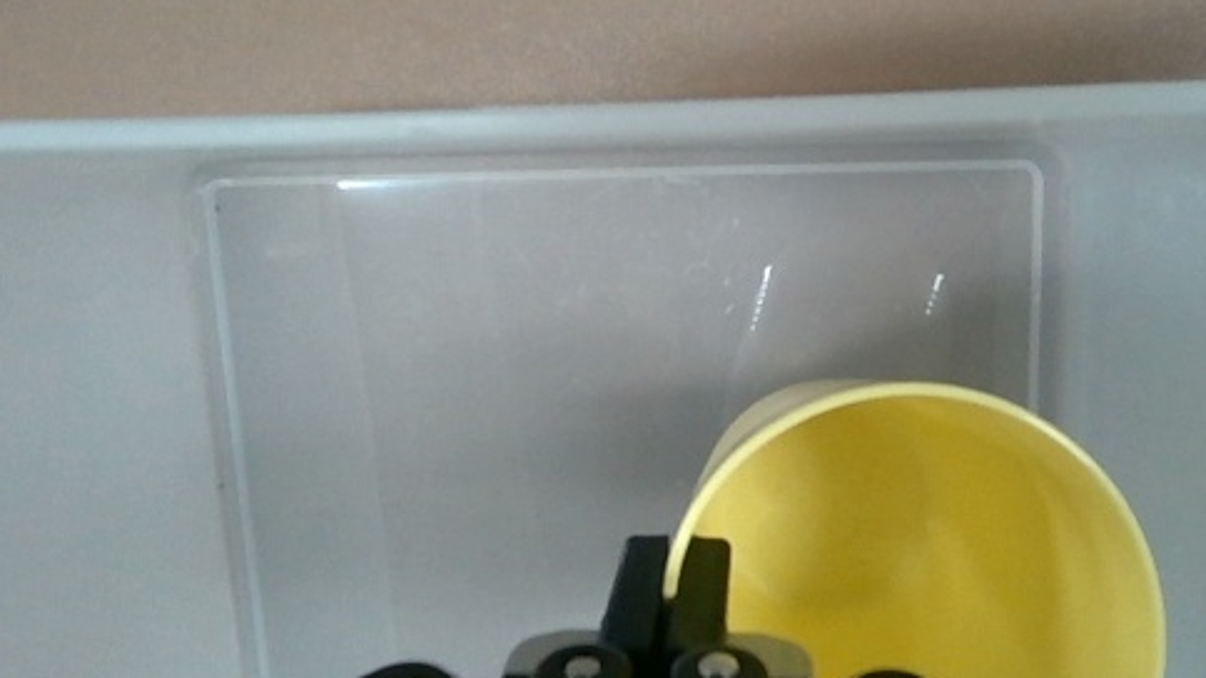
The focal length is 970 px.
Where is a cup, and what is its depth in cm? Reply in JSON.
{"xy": [928, 564], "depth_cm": 21.9}
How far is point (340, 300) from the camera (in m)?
0.25
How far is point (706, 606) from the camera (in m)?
0.14
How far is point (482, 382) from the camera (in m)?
0.25
